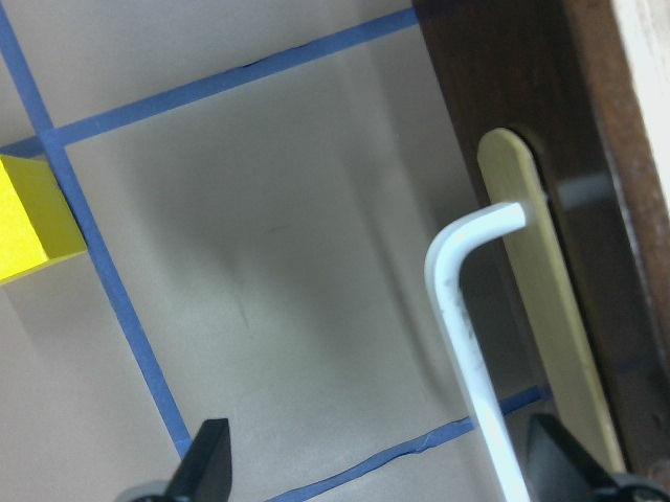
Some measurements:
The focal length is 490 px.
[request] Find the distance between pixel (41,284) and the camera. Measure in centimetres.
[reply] ~26.1 centimeters.
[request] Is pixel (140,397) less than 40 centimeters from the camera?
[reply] Yes.
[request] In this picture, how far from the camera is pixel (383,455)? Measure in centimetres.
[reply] ~29.7 centimeters.
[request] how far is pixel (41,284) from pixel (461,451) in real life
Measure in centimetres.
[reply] ~26.4 centimeters.
